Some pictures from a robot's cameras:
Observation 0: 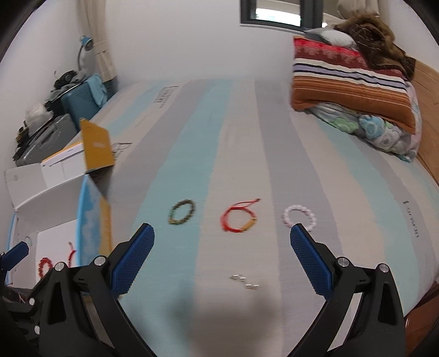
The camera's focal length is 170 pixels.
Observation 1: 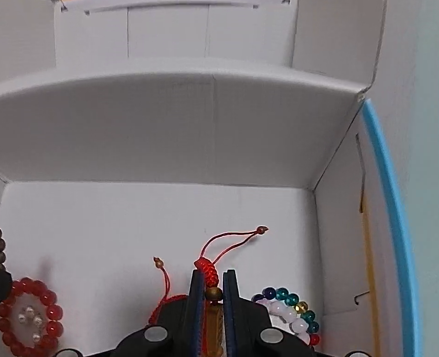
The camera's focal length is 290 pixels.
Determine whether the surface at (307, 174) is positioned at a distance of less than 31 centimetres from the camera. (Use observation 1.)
yes
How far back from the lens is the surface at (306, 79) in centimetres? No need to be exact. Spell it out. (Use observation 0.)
sixty-one centimetres
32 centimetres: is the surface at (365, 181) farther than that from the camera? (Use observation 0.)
yes
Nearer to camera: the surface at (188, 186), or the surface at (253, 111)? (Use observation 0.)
the surface at (188, 186)
